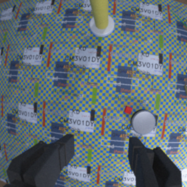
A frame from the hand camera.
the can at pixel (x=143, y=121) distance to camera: 16.4 in
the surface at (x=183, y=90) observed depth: 16.9 in
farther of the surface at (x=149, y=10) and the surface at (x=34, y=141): The surface at (x=34, y=141)
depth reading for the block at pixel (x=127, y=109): 17.1 in
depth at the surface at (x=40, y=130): 19.6 in
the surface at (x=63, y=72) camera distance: 18.9 in
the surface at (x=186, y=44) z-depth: 16.6 in
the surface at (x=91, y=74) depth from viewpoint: 18.5 in
